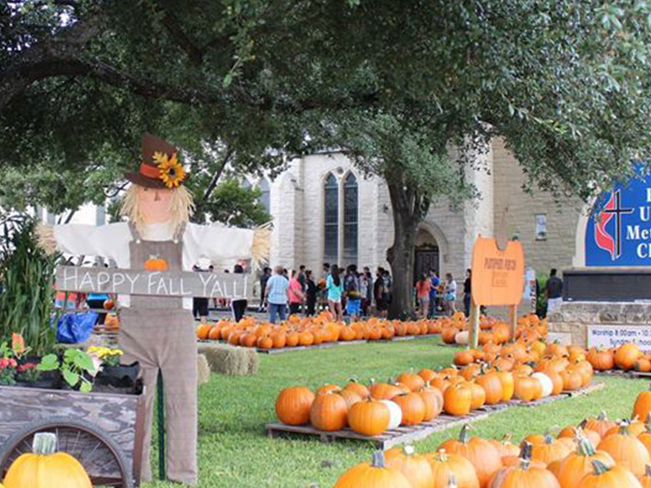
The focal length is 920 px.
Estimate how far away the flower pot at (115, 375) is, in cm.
575.4
